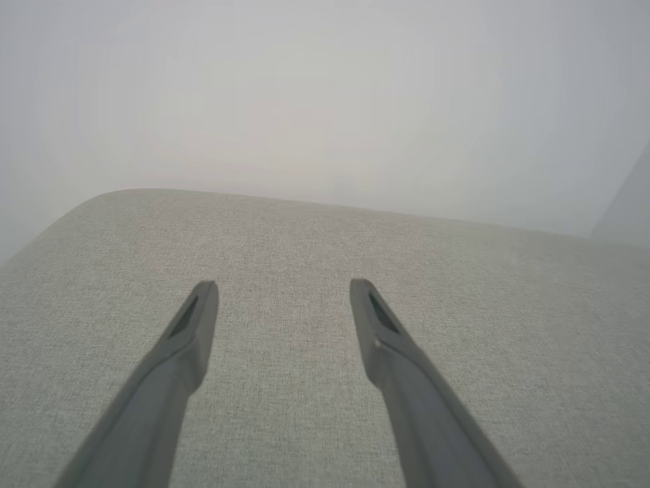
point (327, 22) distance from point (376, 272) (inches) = 15.9
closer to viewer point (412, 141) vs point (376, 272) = point (376, 272)
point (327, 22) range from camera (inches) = 19.6
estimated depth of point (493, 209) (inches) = 28.9
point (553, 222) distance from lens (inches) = 30.7
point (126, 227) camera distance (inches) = 14.3
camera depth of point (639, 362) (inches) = 11.2
